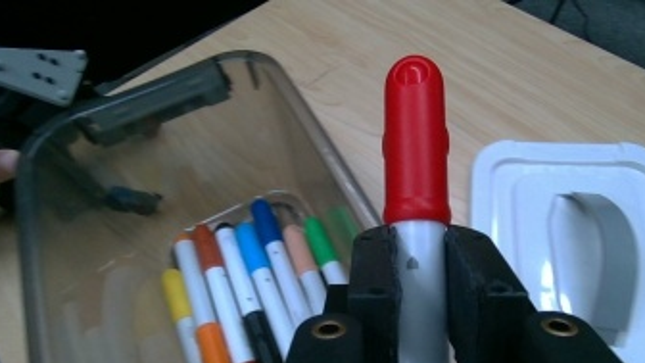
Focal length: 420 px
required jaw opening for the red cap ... 1.9 cm.
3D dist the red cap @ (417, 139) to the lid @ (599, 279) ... 21.7 cm.
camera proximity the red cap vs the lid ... The red cap.
